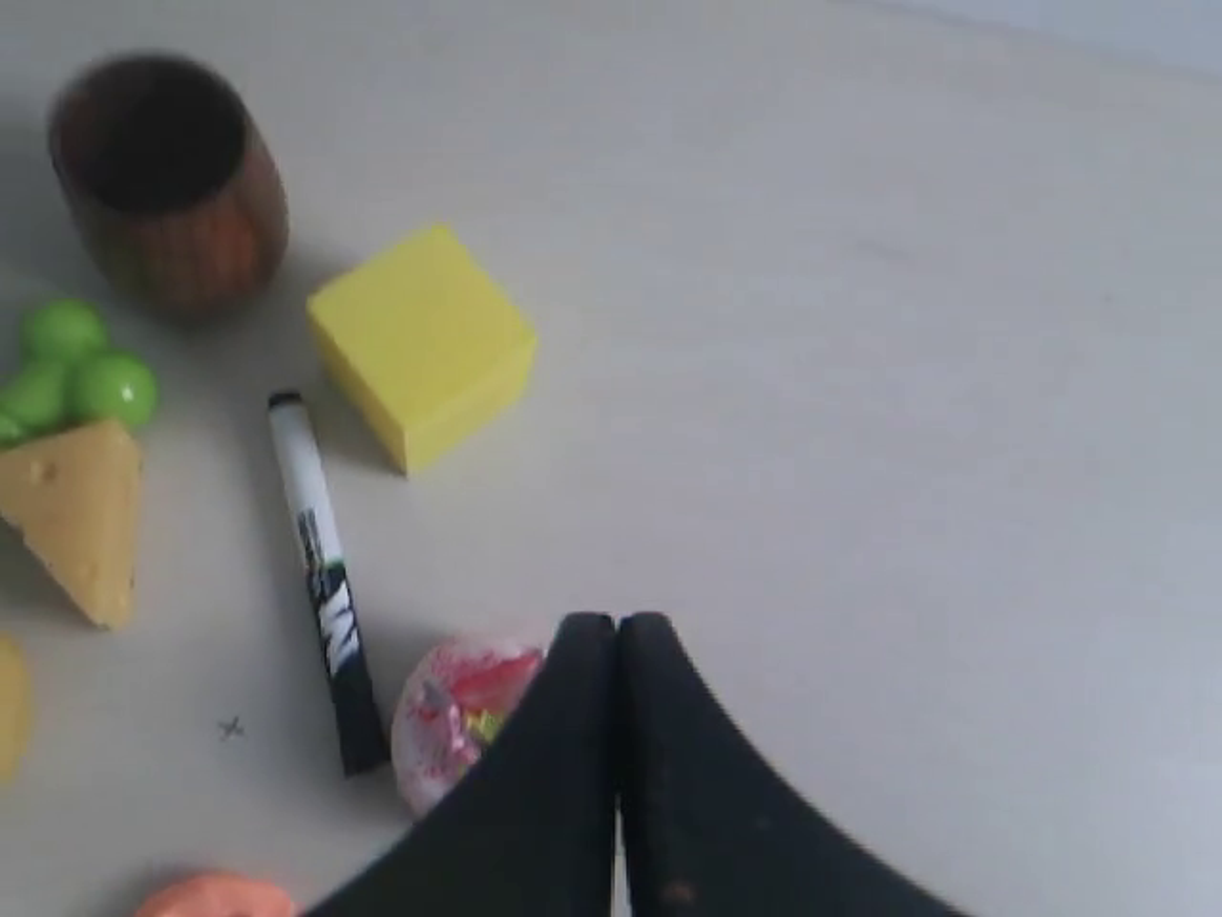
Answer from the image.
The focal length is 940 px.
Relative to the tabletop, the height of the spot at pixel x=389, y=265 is 5.7 cm.
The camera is 37.6 cm above the tabletop.
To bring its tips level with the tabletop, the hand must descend 25.3 cm.
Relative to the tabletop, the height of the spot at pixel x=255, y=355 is 0.0 cm.
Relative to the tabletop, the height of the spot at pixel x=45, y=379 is 2.1 cm.
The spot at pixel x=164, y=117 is 4.9 cm above the tabletop.
